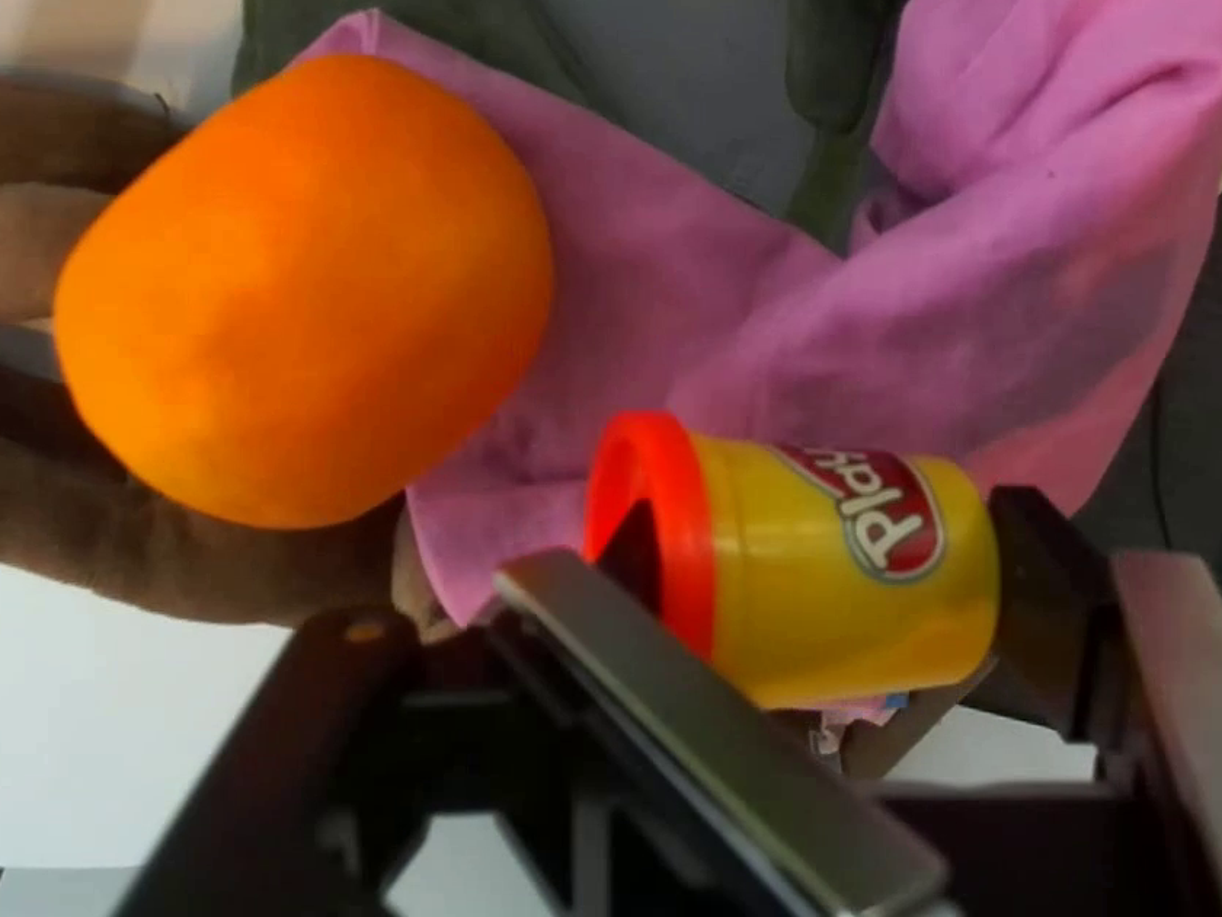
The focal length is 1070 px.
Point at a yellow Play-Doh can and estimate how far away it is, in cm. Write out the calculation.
Pixel: (819, 582)
Edge pixels: (586, 540), (999, 609)
Size in the image = √((999 - 586)² + (609 - 540)²) = 419 px
Real size ≈ 6.0 cm
Depth = focal length · real size / size in the image = 1070 · 6.0 / 419 = 15.3 cm
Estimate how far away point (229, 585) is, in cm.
23.2
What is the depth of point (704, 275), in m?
0.201
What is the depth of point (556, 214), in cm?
19.4
